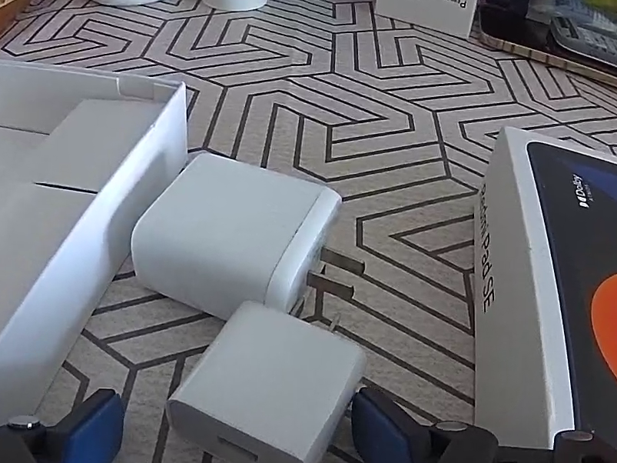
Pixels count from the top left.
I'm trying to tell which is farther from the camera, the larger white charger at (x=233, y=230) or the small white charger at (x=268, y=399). larger white charger
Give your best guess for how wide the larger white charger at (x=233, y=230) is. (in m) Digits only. 0.058
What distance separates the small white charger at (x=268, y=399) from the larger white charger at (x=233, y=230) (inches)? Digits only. 2.4
